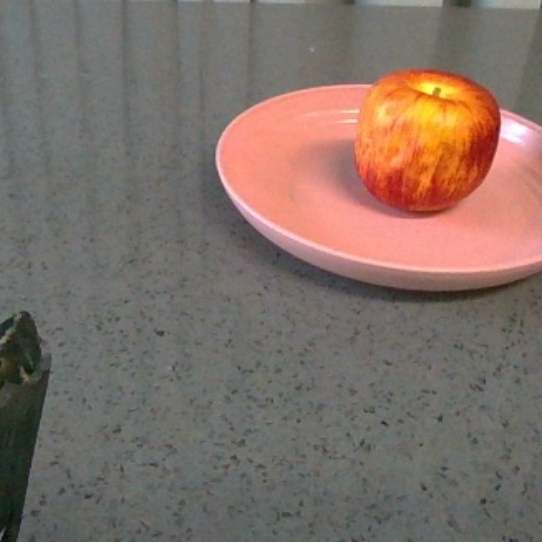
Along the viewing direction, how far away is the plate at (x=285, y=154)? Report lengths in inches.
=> 15.1 in
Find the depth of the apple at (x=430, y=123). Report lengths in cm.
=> 29.9 cm
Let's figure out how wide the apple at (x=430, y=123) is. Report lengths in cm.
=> 6.5 cm
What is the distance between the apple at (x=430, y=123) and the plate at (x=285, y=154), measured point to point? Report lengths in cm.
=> 10.4 cm
